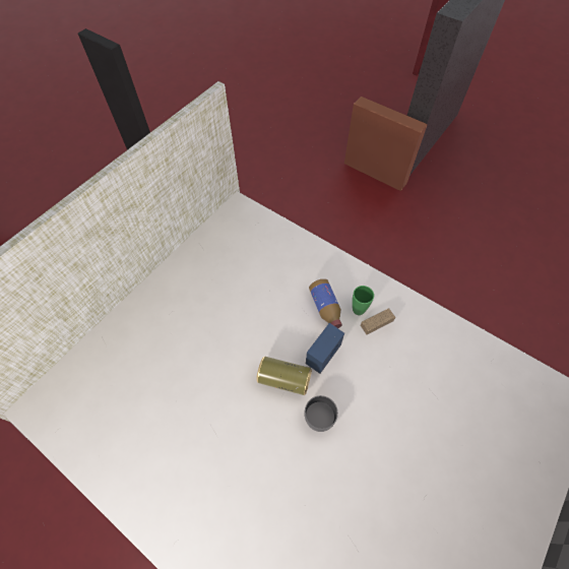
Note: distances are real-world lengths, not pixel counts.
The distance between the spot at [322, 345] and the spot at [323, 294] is 6 inches.
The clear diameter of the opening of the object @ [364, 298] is 2 inches.
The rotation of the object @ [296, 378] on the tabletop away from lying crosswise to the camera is 15 deg.
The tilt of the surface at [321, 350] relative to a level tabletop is 0 deg.
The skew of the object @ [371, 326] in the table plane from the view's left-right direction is 27 deg.
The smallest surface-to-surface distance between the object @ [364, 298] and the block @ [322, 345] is 3 inches.
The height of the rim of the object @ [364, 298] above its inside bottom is 3 inches.
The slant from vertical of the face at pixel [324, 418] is 90 deg.
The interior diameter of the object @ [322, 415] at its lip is 3 inches.
